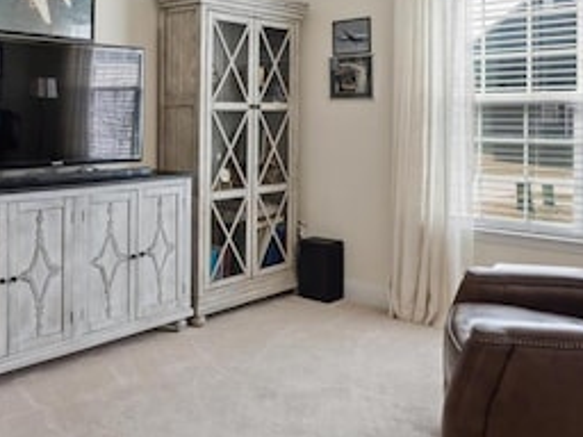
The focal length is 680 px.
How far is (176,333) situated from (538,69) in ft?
8.27

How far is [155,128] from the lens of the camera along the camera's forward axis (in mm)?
4191

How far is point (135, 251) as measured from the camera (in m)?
3.62

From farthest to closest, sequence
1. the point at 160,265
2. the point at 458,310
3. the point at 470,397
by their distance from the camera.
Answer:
the point at 160,265, the point at 458,310, the point at 470,397

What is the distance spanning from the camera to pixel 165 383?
316cm

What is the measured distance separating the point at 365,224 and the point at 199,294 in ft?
4.01

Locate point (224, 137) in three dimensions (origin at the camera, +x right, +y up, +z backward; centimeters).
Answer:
(-42, 51, -417)

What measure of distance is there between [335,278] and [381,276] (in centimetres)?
30

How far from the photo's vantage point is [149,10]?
4.06 meters

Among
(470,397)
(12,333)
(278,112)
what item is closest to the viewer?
(470,397)

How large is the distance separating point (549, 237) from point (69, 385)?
260 cm

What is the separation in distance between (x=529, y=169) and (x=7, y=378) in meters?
2.95

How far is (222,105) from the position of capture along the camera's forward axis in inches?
161

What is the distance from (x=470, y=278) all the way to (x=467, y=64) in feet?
5.54

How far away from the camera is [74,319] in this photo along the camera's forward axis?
11.0 ft

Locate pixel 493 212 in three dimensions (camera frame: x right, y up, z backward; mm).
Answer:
(1170, 54, -4092)

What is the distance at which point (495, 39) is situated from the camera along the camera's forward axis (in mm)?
3973

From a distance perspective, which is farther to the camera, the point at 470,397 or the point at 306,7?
the point at 306,7

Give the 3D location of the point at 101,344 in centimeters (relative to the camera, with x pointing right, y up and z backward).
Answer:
(-99, -64, -358)

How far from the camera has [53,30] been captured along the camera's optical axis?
3.57 metres

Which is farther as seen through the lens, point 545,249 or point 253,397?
point 545,249

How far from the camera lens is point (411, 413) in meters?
2.94

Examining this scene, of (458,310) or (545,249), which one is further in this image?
(545,249)
